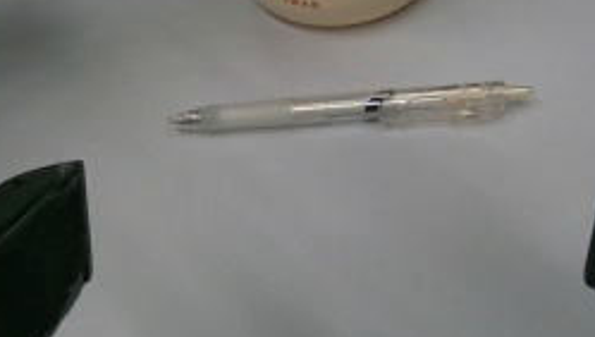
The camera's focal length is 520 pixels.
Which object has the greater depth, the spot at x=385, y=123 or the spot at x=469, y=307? the spot at x=385, y=123
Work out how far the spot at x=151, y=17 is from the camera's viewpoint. approximately 28.0 centimeters
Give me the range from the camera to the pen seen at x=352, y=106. approximately 20.8 centimeters
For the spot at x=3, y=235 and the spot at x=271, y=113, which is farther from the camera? the spot at x=271, y=113
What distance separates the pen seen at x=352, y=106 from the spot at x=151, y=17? approximately 13.8 centimeters
